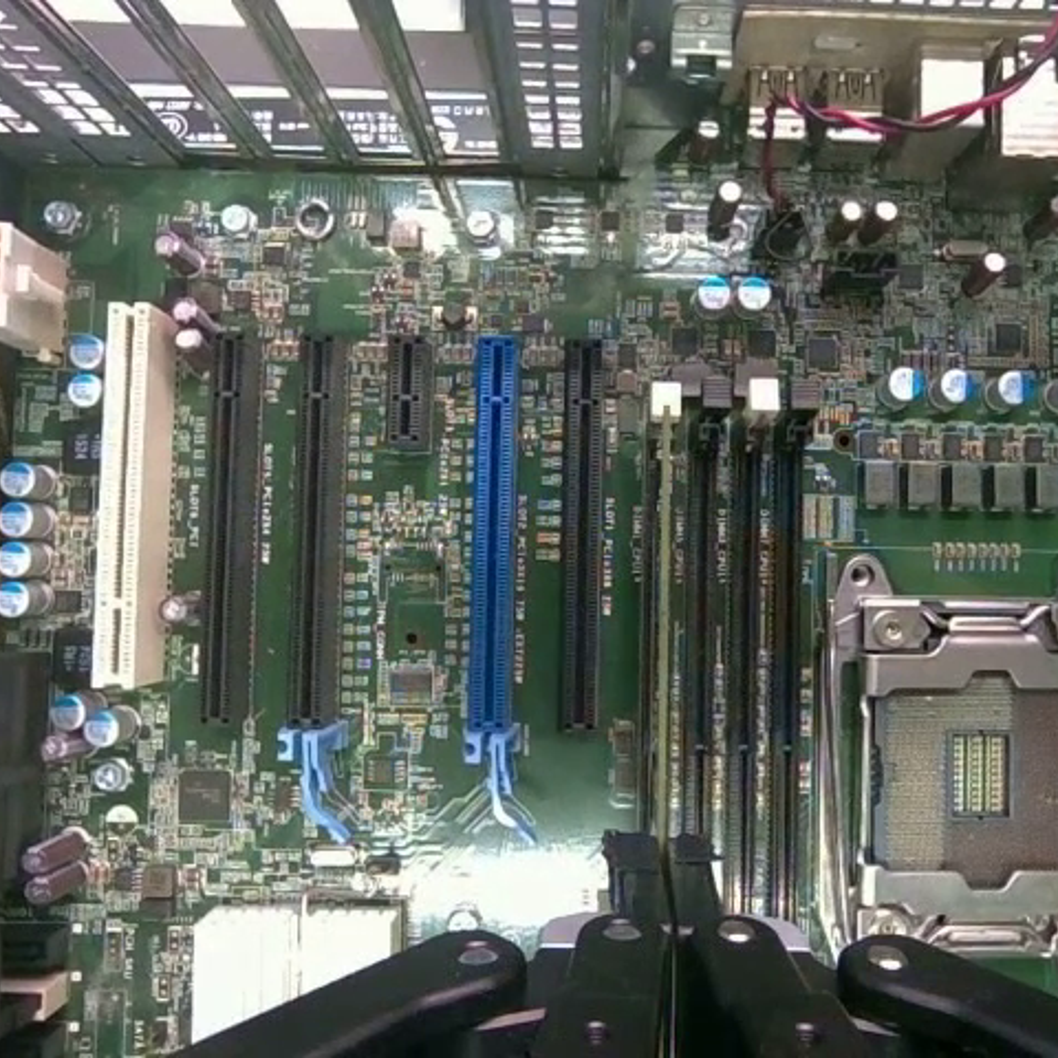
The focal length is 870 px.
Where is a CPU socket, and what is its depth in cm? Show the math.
Position in the image: (977, 772)
Opposite edges: (984, 952), (994, 600)
Apparent span = sqrt((994 - 984)^2 + (952 - 600)^2) = 352 px
True span: about 8.3 cm
Distance from the camera = focal length * true span / apparent span = 870 * 8.3 / 352 = 20.5 cm
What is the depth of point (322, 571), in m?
0.205
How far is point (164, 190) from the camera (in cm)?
20.8
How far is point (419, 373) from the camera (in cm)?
20.7
